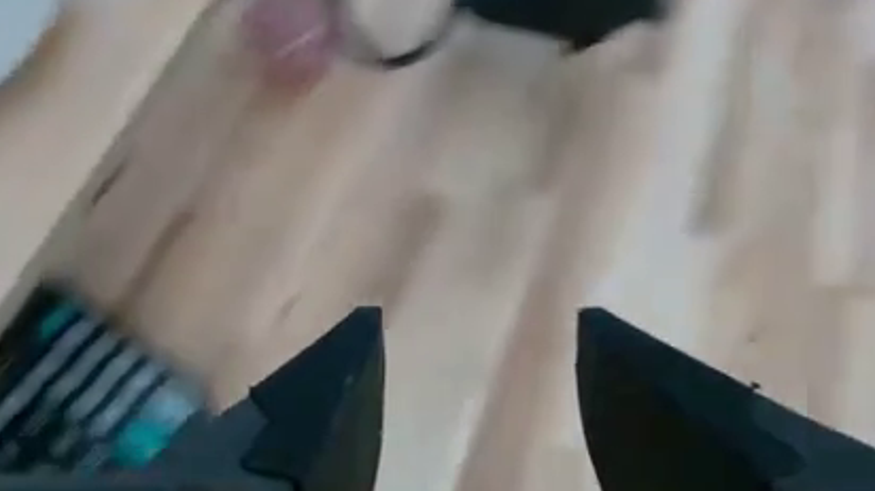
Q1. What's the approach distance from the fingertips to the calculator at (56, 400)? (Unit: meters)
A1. 0.204 meters in the pointing direction.

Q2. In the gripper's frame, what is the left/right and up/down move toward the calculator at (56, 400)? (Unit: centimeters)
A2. You'd move 19.9 centimeters to the left and 15.1 centimeters down.

